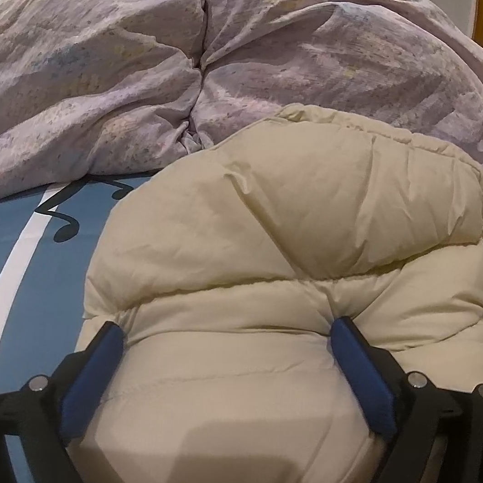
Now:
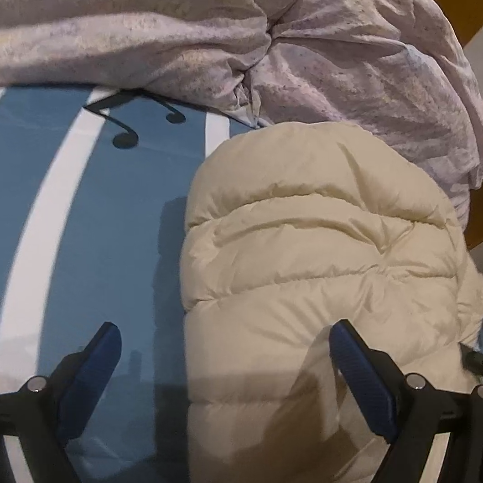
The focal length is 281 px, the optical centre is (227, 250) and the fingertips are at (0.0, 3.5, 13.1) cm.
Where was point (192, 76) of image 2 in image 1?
[123, 144]
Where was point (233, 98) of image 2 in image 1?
[180, 149]
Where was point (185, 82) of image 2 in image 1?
[120, 153]
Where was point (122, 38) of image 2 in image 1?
[46, 134]
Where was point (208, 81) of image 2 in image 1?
[141, 143]
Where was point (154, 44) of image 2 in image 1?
[72, 128]
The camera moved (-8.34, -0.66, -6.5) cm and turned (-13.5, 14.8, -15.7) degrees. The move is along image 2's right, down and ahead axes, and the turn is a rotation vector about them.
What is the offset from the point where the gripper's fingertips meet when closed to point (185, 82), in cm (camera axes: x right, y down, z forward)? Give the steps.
Same point in image 1: (120, 153)
Lens distortion: large, but it has little effect on this depth
Without the rotation = (120, 153) rotated by (13.5, -14.8, 15.7) degrees = (54, 2)
Disparity in x = 54 - 185 = -131 px
Pixels from centre = 54 - 227 = -173 px
Depth = (focal length * move right - pixels from centre * move ahead) / disparity = (281 * (-8.34) - (-173) * (-6.5)) / (-131) = (-2343.54 - 1124.5) / (-131) = -3468.04 / (-131) = 26.5 cm
Right of the camera ~ -4.6 cm
Down from the camera ~ -18.4 cm
From the fingertips = (right, down, depth) - fingertips = (-4.6, -18.4, 26.5) - (0.0, 3.5, 13.1) = (-4.6, -21.9, 13.4) cm
Between the fingers? no
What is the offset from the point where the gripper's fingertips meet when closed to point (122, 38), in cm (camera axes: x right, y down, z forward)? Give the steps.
Same point in image 1: (46, 134)
Lens distortion: too large to triangulate
Depth by eye ~ 20.0 cm
Right of the camera ~ -10.2 cm
Down from the camera ~ -20.5 cm
From the fingertips = (right, down, depth) - fingertips = (-10.2, -20.5, 20.0) - (0.0, 3.5, 13.1) = (-10.2, -24.0, 6.9) cm
Between the fingers? no
